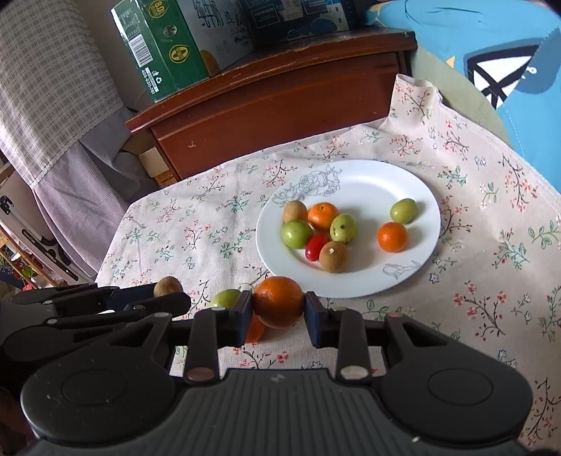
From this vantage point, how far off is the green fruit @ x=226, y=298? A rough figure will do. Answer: 24cm
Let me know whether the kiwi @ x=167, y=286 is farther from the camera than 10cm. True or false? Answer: true
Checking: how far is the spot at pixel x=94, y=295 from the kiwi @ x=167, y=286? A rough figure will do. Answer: 7cm
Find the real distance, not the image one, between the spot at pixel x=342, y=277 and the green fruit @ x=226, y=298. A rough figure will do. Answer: 11cm
